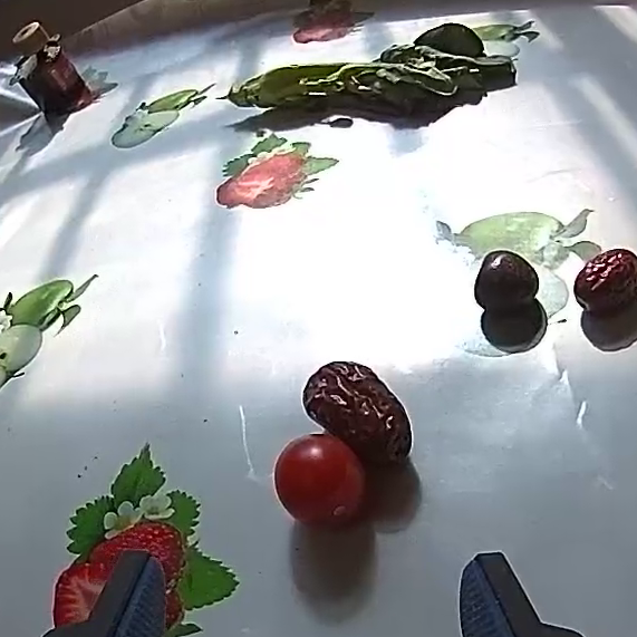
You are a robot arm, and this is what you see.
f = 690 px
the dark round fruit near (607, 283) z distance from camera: 238 mm
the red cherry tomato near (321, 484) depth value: 212 mm
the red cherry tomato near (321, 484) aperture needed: 28 mm
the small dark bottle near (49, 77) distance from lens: 616 mm
